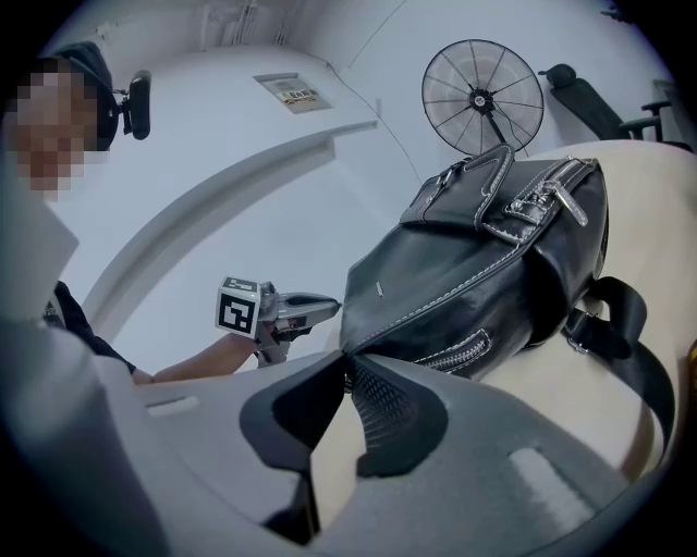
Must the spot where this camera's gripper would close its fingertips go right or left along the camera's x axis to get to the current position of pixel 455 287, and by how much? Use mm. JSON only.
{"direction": "right", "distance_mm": 76}

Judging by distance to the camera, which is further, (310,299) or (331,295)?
(331,295)

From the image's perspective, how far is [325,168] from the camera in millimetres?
1005

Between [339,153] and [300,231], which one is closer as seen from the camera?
[300,231]

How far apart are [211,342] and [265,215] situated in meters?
0.664

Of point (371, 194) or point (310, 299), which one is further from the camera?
point (371, 194)

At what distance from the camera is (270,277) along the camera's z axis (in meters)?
0.759

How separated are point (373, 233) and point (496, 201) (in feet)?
3.549

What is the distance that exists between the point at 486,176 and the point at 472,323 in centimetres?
10.9

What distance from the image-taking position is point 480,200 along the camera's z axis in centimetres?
8.8

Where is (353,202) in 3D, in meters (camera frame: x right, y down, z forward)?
(0.024, -0.488, 1.084)

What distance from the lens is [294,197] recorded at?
0.873 meters

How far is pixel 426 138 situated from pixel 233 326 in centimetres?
165.4

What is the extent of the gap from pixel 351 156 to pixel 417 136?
0.614 metres

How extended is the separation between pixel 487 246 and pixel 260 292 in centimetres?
29.7

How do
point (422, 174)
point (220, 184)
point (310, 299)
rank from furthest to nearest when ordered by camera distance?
point (422, 174) > point (220, 184) > point (310, 299)

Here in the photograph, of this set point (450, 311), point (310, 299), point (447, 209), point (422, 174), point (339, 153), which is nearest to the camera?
point (450, 311)

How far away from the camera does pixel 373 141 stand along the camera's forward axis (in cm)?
115.5

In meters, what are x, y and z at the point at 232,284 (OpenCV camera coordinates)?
(-0.177, 0.017, 0.217)

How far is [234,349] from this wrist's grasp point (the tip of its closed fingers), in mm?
253

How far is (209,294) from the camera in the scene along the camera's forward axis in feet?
1.968

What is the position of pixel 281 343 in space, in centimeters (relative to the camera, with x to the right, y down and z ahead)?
(-11.8, 12.1, 25.9)

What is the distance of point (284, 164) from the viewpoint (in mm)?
861

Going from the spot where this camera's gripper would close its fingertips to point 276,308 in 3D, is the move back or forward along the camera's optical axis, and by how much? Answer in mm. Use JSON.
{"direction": "forward", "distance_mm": 144}

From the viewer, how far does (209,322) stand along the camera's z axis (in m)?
0.581

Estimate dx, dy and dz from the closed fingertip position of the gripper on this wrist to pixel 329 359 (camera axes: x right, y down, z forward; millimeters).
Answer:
(-5, -1, -15)

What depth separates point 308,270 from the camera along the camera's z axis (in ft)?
2.845
